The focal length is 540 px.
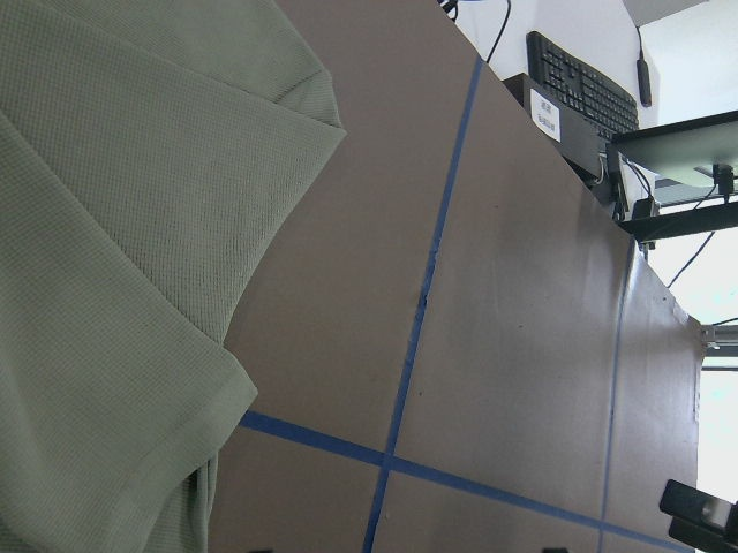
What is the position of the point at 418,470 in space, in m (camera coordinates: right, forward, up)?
(0.038, 0.418, -0.149)

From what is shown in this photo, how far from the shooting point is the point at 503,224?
54.6cm

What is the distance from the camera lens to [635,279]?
806 mm

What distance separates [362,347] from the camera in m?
0.388

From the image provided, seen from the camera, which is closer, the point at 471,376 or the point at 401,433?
the point at 401,433

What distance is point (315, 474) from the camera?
0.347 metres

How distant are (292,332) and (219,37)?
7.36 inches

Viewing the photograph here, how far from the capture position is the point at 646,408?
78.9 cm

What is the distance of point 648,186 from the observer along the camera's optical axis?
111.8cm

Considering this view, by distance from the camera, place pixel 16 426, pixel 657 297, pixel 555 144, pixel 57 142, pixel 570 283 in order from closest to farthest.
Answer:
pixel 16 426 < pixel 57 142 < pixel 570 283 < pixel 555 144 < pixel 657 297

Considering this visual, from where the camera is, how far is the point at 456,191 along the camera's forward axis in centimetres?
49.1

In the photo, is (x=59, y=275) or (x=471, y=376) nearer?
(x=59, y=275)

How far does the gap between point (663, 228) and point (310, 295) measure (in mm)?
745

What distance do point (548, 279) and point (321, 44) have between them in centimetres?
36.3

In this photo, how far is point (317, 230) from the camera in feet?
1.209

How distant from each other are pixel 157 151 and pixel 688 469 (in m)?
0.989

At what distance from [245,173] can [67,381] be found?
0.498 feet

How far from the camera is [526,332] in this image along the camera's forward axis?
558mm

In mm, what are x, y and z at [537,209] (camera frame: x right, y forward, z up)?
(189, 602, 79)

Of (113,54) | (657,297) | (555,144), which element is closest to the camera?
(113,54)

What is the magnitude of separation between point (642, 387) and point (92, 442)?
2.482 ft

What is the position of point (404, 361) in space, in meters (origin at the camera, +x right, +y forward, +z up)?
(0.027, 0.419, -0.064)

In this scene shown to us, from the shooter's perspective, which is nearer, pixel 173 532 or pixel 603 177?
pixel 173 532
